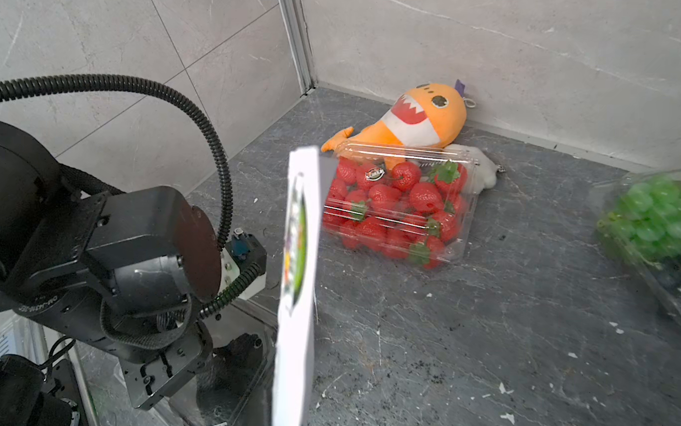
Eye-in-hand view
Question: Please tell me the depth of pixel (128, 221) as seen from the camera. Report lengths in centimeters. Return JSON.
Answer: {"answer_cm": 14.8}

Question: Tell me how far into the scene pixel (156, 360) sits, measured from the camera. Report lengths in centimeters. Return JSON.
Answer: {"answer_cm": 23.5}

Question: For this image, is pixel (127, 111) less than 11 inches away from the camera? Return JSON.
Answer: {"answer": false}

